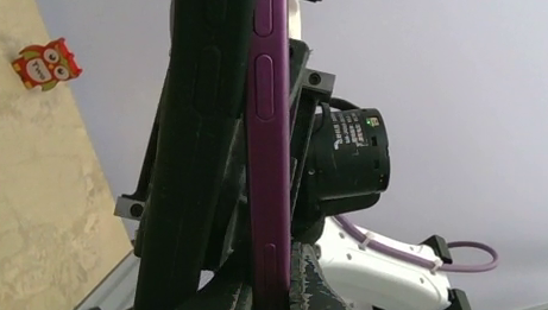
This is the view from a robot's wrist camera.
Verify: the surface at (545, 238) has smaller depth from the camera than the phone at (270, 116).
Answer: no
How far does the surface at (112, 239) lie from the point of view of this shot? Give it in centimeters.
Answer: 74.6 cm
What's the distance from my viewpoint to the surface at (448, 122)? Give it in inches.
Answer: 29.6 in
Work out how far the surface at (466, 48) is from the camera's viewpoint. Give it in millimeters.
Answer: 731 mm
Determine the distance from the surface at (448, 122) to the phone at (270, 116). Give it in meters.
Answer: 0.712 m
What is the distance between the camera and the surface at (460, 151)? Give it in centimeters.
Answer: 75.7 cm
